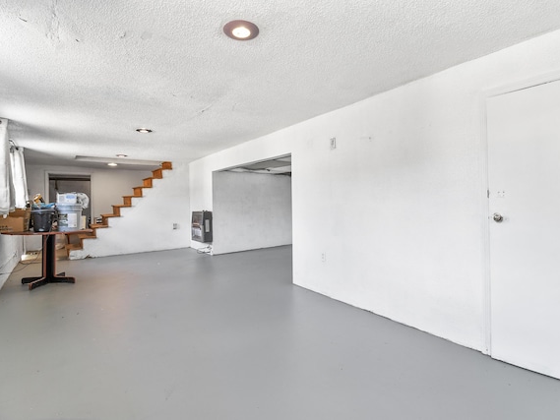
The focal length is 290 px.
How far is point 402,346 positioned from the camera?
2267 mm

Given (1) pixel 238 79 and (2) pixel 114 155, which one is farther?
(2) pixel 114 155

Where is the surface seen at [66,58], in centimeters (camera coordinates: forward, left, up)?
(206, 152, 107)

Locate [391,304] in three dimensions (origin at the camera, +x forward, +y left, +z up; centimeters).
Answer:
(278, -104, -89)

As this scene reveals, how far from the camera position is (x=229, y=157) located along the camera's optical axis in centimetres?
549

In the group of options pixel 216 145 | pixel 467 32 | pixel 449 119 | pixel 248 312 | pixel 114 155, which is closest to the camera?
pixel 467 32

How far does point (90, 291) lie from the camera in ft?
12.1

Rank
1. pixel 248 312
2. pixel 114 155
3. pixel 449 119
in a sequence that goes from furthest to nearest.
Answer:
pixel 114 155
pixel 248 312
pixel 449 119

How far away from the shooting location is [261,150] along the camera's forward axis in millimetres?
4593

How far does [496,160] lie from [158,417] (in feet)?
8.62

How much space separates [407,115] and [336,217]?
1278 millimetres

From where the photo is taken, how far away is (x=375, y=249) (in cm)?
291

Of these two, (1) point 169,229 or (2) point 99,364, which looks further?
(1) point 169,229

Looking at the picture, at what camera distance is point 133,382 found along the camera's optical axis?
179 cm

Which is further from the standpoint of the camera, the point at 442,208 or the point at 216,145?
the point at 216,145

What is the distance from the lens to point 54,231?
154 inches

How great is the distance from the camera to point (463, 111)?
2.28 meters

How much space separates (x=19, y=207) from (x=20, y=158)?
2.80ft

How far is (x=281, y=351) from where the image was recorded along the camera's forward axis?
7.15 feet

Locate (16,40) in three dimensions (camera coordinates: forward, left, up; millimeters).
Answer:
(1815, 1656, 1062)

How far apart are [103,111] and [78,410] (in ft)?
9.54

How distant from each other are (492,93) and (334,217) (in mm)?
1795

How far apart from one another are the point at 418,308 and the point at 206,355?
180 cm
